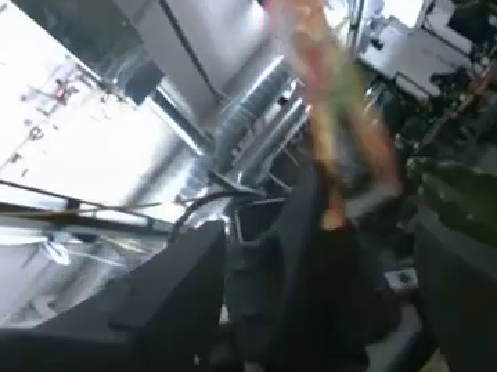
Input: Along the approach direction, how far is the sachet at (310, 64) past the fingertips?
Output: 3.8 cm
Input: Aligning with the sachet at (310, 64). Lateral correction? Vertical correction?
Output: 0.2 cm left and 3.6 cm up
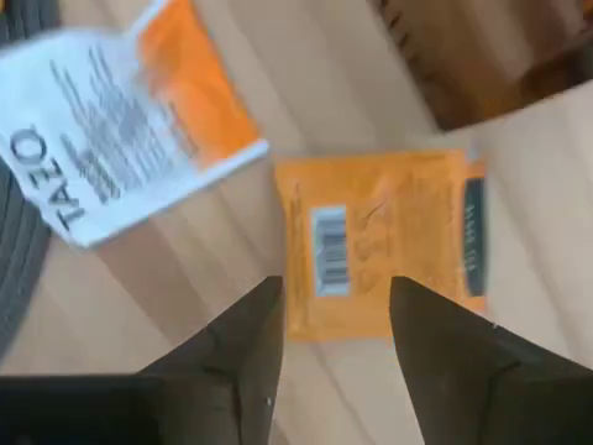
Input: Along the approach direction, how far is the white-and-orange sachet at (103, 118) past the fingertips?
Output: 3.9 cm
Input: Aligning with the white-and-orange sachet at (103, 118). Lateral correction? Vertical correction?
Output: 7.6 cm left and 4.2 cm up
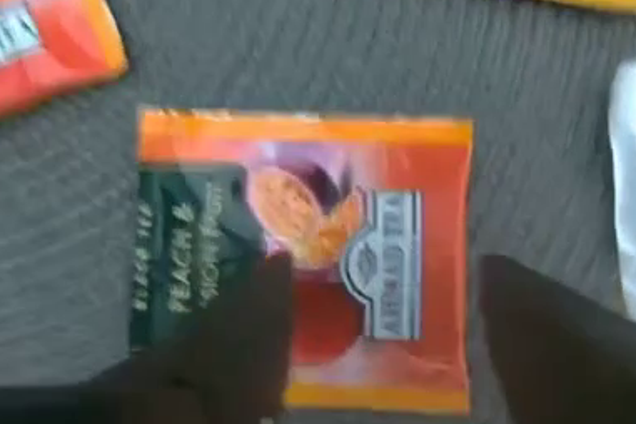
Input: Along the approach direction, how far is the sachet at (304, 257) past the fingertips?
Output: 1.0 cm
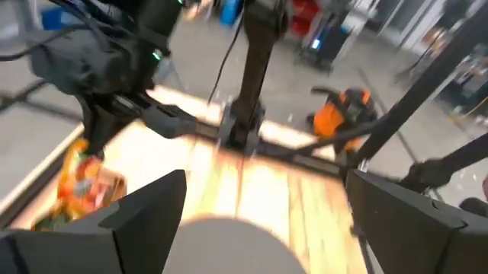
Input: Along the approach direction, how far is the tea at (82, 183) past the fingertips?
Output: 14.4 cm
